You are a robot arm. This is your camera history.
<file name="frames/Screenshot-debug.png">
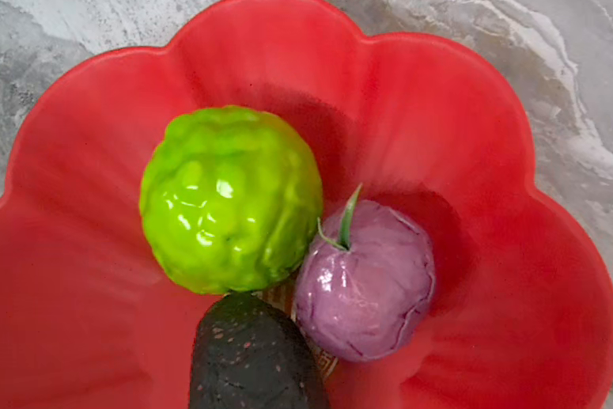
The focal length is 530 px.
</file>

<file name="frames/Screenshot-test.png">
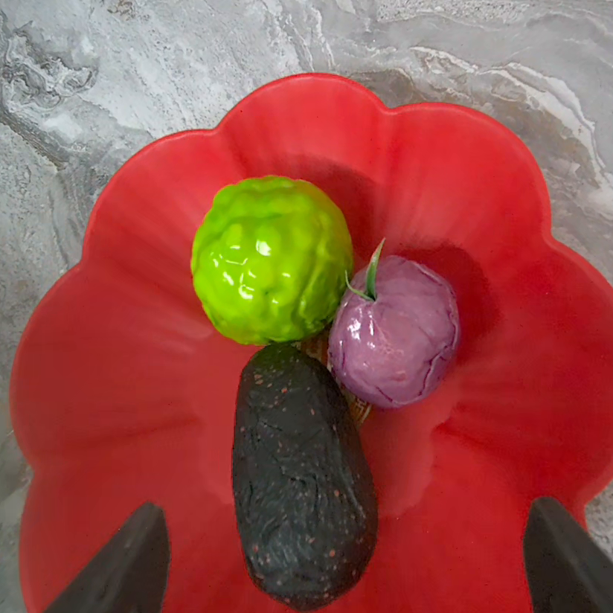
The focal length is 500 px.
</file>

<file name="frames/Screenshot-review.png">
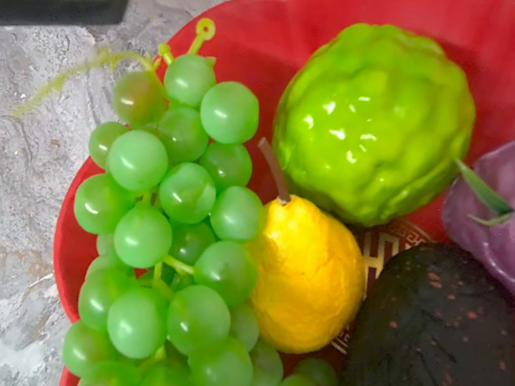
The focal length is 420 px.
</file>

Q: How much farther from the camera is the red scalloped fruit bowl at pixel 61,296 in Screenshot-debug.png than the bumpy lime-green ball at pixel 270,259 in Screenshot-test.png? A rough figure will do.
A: 4 cm
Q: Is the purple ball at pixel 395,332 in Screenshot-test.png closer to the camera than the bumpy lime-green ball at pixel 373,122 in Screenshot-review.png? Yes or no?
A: no
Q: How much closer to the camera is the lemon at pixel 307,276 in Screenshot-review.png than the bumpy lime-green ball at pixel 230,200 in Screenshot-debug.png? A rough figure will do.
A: 5 cm
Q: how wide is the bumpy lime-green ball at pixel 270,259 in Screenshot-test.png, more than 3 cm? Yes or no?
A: yes
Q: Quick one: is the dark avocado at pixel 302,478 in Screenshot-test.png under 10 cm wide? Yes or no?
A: yes
